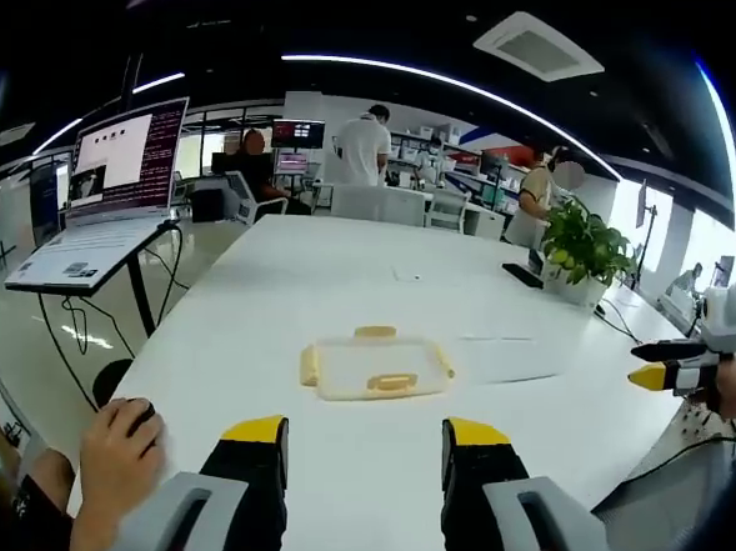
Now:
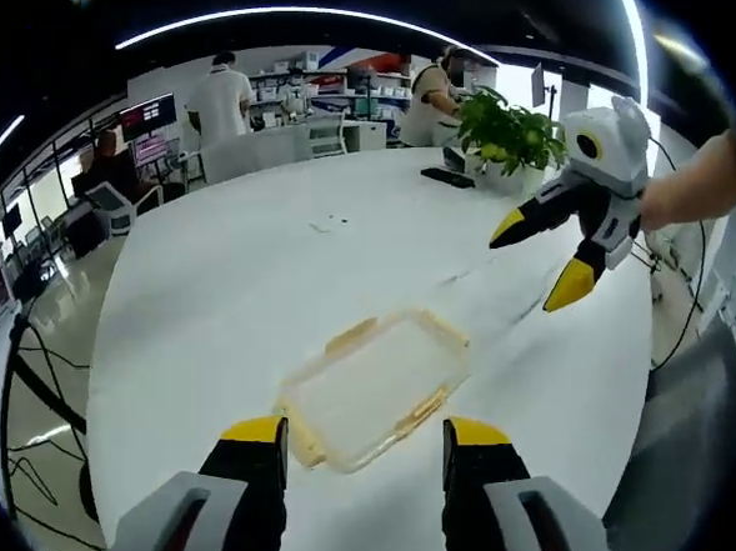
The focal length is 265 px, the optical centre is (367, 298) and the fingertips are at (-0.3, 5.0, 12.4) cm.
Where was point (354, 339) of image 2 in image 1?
[375, 337]
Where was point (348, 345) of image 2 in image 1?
[369, 338]
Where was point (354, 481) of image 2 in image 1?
[325, 404]
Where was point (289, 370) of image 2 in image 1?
[323, 336]
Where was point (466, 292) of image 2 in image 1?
[476, 349]
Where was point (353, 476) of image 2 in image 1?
[329, 403]
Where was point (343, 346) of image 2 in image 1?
[366, 337]
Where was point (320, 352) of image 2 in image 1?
[349, 335]
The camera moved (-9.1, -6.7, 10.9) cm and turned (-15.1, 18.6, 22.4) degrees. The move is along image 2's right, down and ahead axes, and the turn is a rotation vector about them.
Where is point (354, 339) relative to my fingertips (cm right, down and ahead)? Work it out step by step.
In image 1: (375, 337)
Lens distortion: small
Without the rotation = (375, 337) rotated by (15.1, -18.6, -22.4) degrees = (290, 279)
Disparity in x = 290 - 354 = -64 px
Pixels from centre = 290 - 367 = -77 px
Depth = (focal length · move right - pixels from centre · move ahead) / disparity = (265 · (-9.1) - (-77) · 10.9) / (-64) = (-2411.5 - (-839.3)) / (-64) = -1572.2 / (-64) = 24.6 cm
Right of the camera = (x - centre x) · depth / focal length = (354 - 367) · 24.6 / 265 = -1.2 cm
Down from the camera = (y - centre y) · depth / focal length = (339 - 298) · 24.6 / 265 = 3.8 cm
From the fingertips = (right, down, depth) - fingertips = (-1.2, 3.8, 24.6) - (-0.3, 5.0, 12.4) = (-0.9, -1.2, 12.2) cm
Would closing now pinch that exact spot? no
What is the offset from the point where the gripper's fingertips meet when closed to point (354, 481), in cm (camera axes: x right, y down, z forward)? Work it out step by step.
In image 1: (325, 404)
Lens distortion: too large to triangulate
Estimated depth ≈ 16.9 cm
Right of the camera ≈ -1.0 cm
Down from the camera ≈ 14.2 cm
From the fingertips = (right, down, depth) - fingertips = (-1.0, 14.2, 16.9) - (-0.3, 5.0, 12.4) = (-0.7, 9.2, 4.5) cm
Would closing now pinch that exact spot? no
